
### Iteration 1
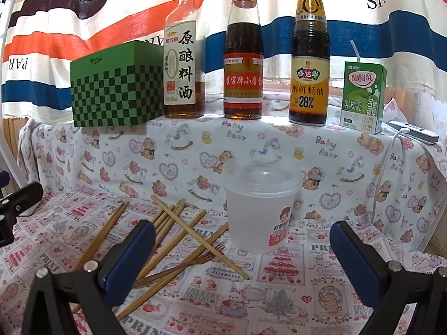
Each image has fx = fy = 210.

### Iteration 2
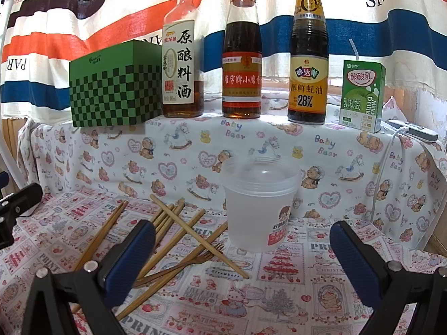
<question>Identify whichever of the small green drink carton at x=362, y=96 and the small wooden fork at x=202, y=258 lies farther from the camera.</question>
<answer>small green drink carton</answer>
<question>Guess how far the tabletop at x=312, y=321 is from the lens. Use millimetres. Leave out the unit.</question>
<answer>142</answer>

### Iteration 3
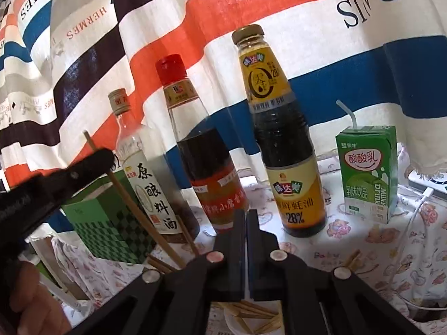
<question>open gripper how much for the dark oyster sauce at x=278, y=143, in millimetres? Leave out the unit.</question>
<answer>56</answer>
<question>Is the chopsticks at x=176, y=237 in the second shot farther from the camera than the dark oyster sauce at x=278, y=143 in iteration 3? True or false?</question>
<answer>True.</answer>
